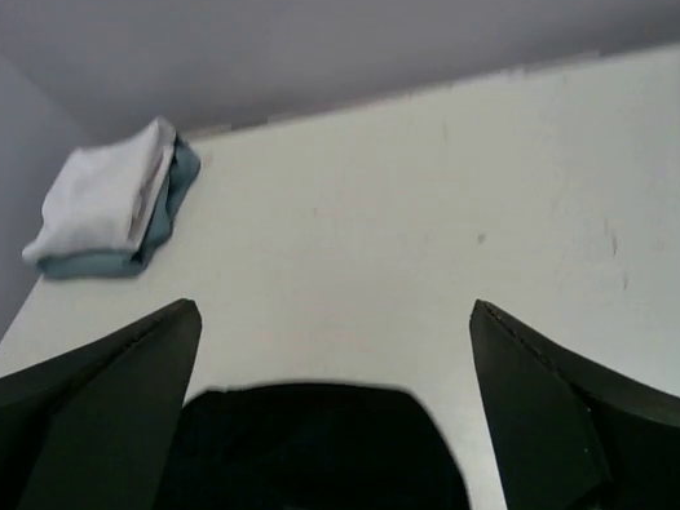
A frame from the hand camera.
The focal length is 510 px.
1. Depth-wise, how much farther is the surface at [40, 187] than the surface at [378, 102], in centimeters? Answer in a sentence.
Along the depth axis, the surface at [40, 187] lies beyond the surface at [378, 102] by 21.4 cm.
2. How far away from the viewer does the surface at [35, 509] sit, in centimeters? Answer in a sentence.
The surface at [35, 509] lies at roughly 7.5 cm from the camera.
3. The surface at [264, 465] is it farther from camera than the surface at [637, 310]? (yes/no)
Yes
